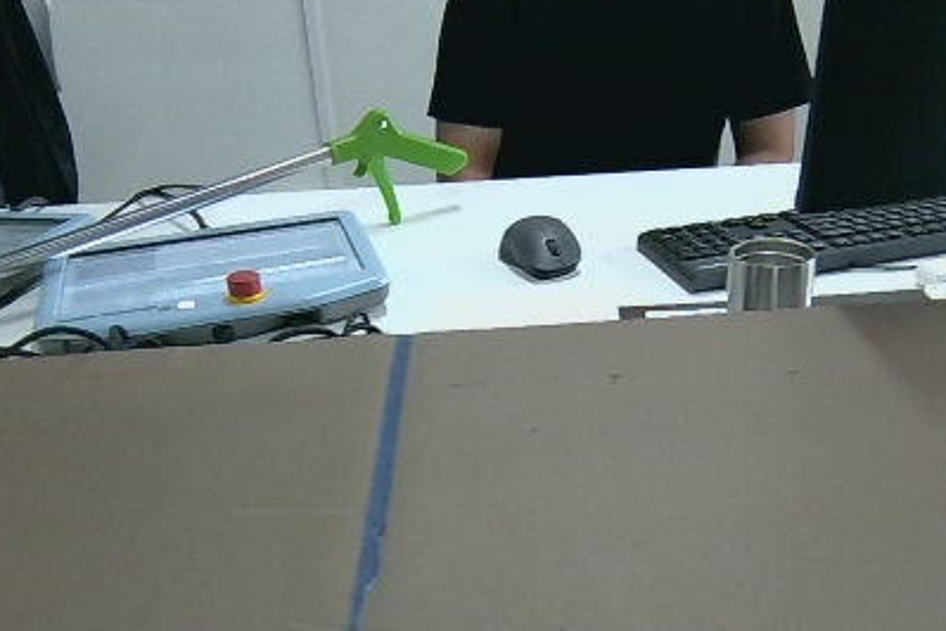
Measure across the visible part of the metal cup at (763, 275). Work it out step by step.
Physical span ~ 5.7 cm
Endpoints: (726, 275), (814, 275)
Span in pixels = 814 - 726 = 88 px
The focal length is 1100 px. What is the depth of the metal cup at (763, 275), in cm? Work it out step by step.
Depth = focal length * physical span / span in pixels = 1100 * 5.7 / 88 = 71.2 cm
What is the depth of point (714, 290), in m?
0.994
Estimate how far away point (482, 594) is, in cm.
44.9
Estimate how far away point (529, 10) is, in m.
1.426
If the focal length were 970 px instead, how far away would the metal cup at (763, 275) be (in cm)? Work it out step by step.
Depth = focal length * physical span / span in pixels = 970 * 5.7 / 88 = 62.8 cm
